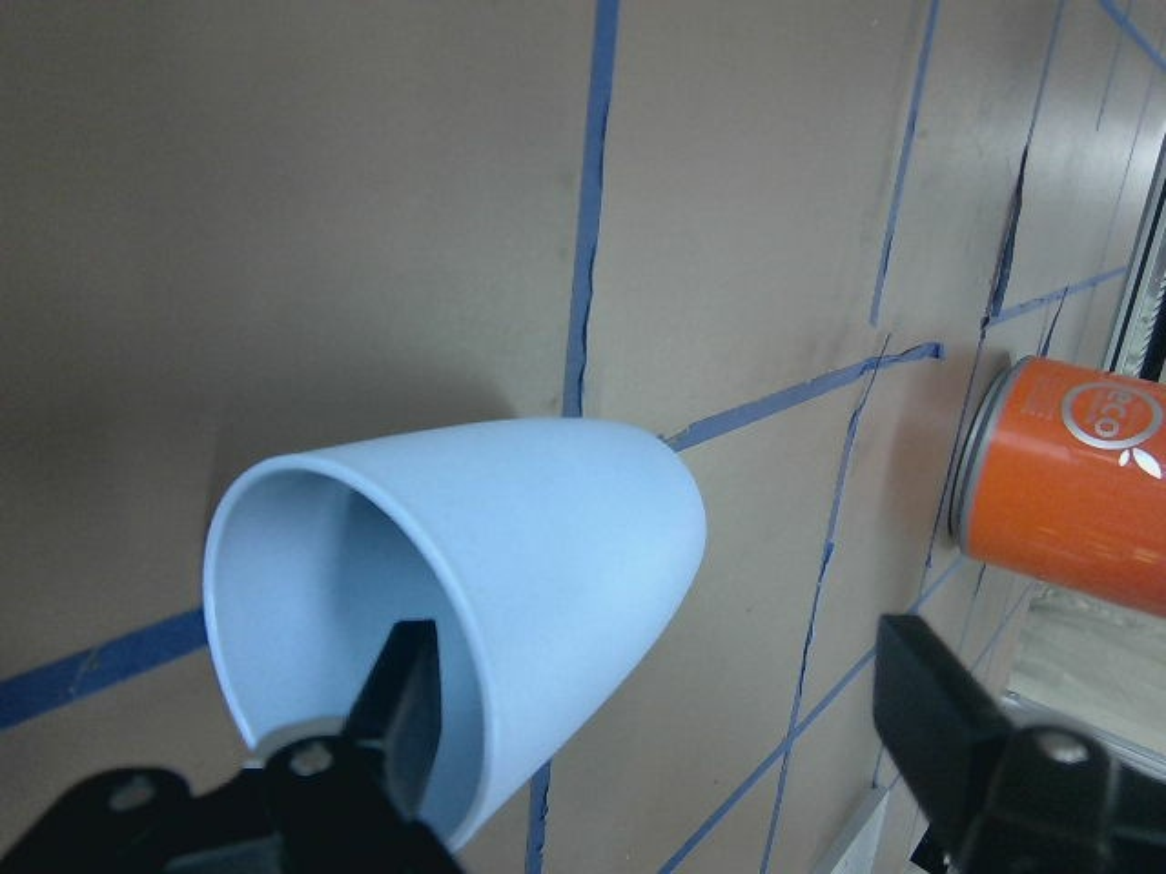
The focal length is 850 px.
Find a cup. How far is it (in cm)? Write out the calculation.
Position in the image: (540, 536)
Edges: (236, 483), (624, 677)
Span in pixels = √((624 − 236)² + (677 − 483)²) = 434 px
Real span ≈ 8.8 cm
Distance from the camera = focal length × real span / span in pixels = 850 × 8.8 / 434 = 17.2 cm
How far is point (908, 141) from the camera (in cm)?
41.4
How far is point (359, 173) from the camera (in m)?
0.18
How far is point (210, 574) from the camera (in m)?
0.17
